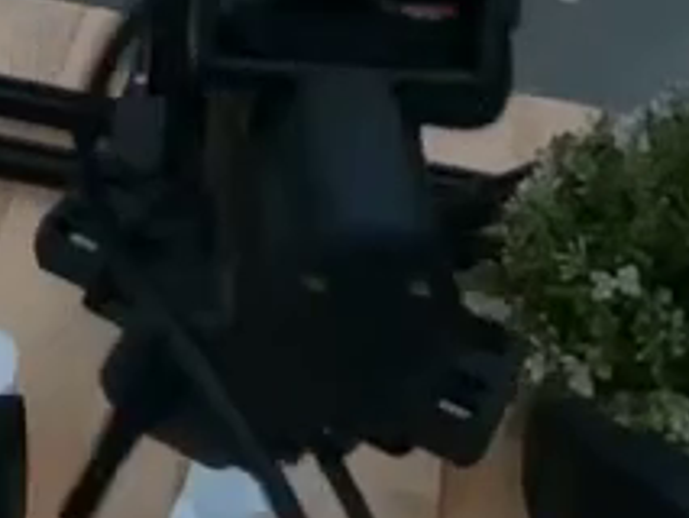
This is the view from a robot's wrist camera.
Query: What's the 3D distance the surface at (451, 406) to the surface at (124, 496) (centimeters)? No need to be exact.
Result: About 25 centimeters, straight-line.
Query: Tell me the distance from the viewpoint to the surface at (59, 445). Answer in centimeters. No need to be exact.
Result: Depth: 54 centimeters.
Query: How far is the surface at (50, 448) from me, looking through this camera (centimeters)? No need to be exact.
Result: Its depth is about 54 centimeters.
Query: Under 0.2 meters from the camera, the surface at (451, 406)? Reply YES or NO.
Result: NO
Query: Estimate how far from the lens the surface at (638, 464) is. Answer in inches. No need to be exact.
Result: Its depth is about 4 inches.
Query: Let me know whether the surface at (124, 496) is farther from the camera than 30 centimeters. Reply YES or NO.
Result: YES
